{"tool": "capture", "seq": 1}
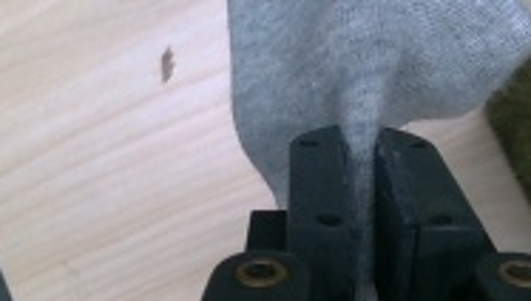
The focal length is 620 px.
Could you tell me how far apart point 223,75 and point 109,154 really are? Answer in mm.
Best guess: 65 mm.

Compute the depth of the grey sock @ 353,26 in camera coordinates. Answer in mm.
The depth is 98 mm.

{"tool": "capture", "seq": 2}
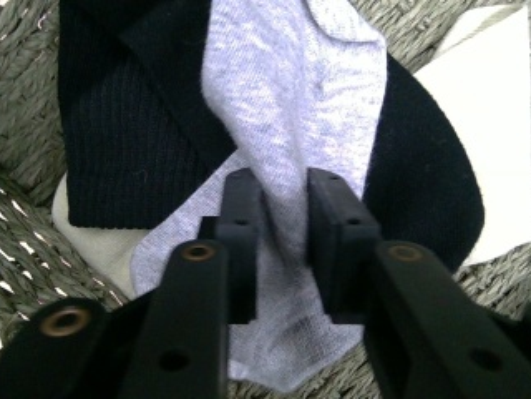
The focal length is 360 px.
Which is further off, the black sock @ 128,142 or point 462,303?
The black sock @ 128,142, by depth.

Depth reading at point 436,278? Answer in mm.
Point 436,278 sits about 67 mm away.

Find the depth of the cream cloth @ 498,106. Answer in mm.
About 130 mm.

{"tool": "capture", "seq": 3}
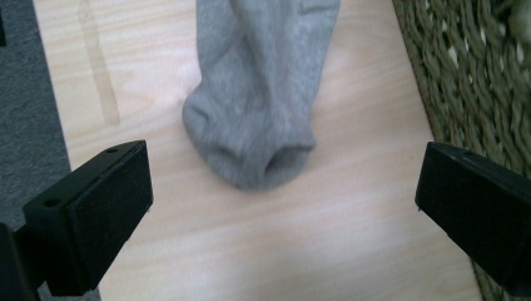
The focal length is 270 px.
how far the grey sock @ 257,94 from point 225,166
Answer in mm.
Close to 49 mm.

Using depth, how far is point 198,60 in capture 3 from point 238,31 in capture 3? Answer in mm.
32 mm

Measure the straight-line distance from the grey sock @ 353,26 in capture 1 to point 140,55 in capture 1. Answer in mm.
Around 212 mm, point to point.

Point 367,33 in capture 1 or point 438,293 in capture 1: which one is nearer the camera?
Point 438,293 in capture 1 is closest.

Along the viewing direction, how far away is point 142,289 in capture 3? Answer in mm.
Approximately 169 mm.

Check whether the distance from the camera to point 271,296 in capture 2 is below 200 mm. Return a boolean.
true

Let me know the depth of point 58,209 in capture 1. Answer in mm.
It's 295 mm away.

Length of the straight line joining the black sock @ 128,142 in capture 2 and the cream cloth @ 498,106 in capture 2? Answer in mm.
My estimate is 129 mm.

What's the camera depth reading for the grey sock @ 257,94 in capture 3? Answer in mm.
Roughly 168 mm from the viewpoint.

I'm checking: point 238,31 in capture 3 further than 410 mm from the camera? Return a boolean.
false

